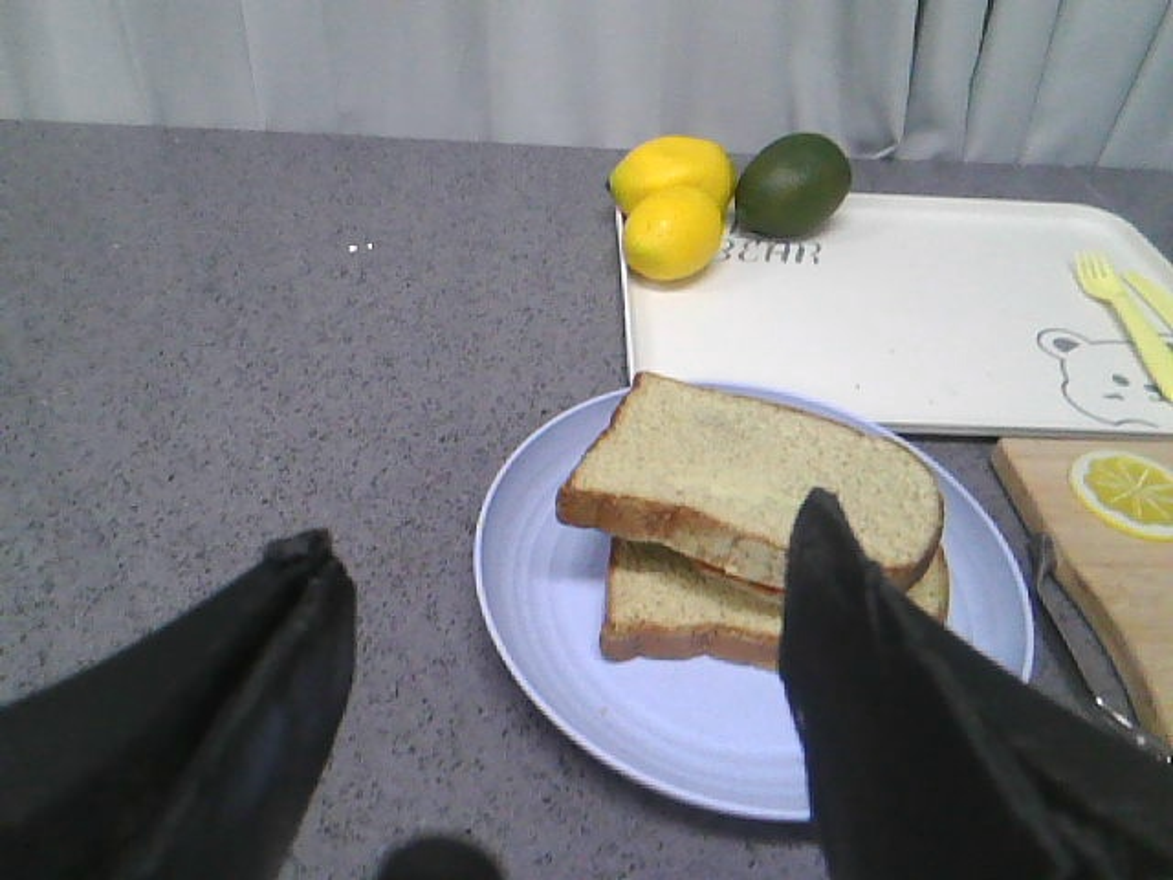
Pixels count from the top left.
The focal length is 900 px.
Query: From this view, does the green fruit at (796, 182) appear wider than 40 millimetres?
Result: Yes
Query: Which 3D move takes the bread at (702, 472) to the green fruit at (796, 182), stated as camera left/right, up/down and forward/back distances?
Result: 92 millimetres right, 175 millimetres up, 233 millimetres forward
Query: The green fruit at (796, 182) is the goal; which way does the plate at (699, 728) move relative to the camera: farther or closer?
Result: Farther
Query: Looking at the picture, is the plate at (699, 728) down or up from the bread? Just say which.
Result: Down
